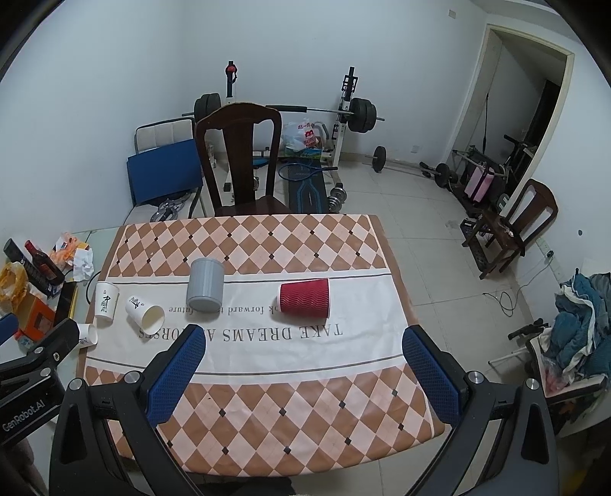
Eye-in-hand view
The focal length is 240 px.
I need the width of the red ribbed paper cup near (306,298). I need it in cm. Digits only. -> 7.7
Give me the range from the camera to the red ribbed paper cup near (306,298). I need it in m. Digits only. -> 0.498
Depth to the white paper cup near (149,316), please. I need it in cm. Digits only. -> 45.2
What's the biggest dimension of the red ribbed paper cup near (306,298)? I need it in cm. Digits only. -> 11.1
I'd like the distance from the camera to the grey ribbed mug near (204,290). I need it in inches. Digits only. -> 19.0
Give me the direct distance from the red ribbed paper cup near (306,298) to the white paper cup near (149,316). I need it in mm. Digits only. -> 372
